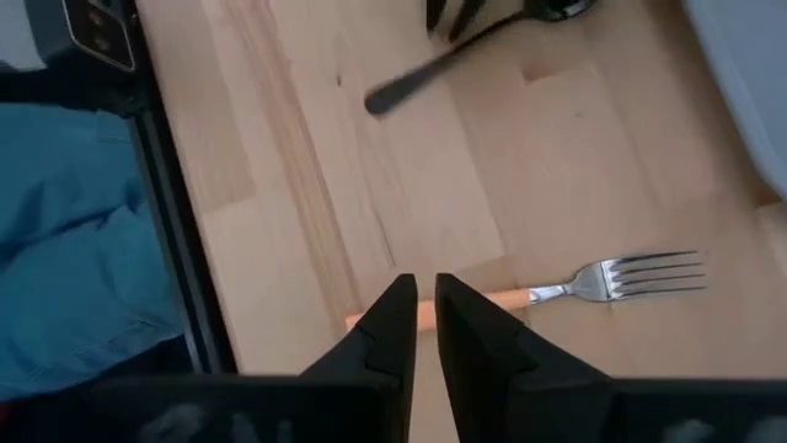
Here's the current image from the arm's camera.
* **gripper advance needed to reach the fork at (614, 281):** 11.0 centimeters
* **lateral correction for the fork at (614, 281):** right
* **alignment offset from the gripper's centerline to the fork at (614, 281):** 11.8 centimeters to the right, then 5.8 centimeters down
